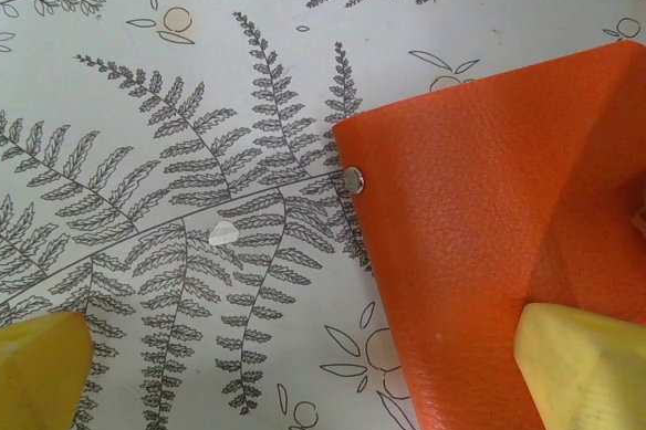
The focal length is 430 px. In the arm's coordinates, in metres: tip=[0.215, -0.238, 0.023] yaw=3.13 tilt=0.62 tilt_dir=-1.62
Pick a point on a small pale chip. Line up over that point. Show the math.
Small pale chip: at (225, 231)
Where the gripper would land: (302, 320)
Offset right in the picture ≈ -0.019 m
Offset up in the picture ≈ 0.022 m
Picture right, in the arm's axes = (cos(yaw), sin(yaw)) = (cos(3.13), sin(3.13)) = (-1.000, 0.012)
Picture up, in the arm's axes = (-sin(yaw), cos(yaw)) = (-0.012, -1.000)
Move = offset right × picture right + offset up × picture up = -0.019 × (-1.000, 0.012) + 0.022 × (-0.012, -1.000) = (0.019, -0.022) m
Target = tip + move = (0.215, -0.238) + (0.019, -0.022) = (0.234, -0.260) m
Length of the move = √(0.019² + (-0.022)²) = 0.029 m
Lined up before the move (within 0.02 m)? 0.029 ≥ 0.02, so no
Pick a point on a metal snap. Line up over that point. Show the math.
Metal snap: at (354, 180)
Where the gripper would land: (302, 320)
Offset right in the picture ≈ 0.013 m
Offset up in the picture ≈ 0.033 m
Picture right, in the arm's axes = (cos(yaw), sin(yaw)) = (cos(3.13), sin(3.13)) = (-1.000, 0.012)
Picture up, in the arm's axes = (-sin(yaw), cos(yaw)) = (-0.012, -1.000)
Move = offset right × picture right + offset up × picture up = 0.013 × (-1.000, 0.012) + 0.033 × (-0.012, -1.000) = (-0.013, -0.033) m
Target = tip + move = (0.215, -0.238) + (-0.013, -0.033) = (0.202, -0.271) m
Length of the move = √((-0.013)² + (-0.033)²) = 0.035 m
Lined up before the move (within 0.02 m)? 0.035 ≥ 0.02, so no
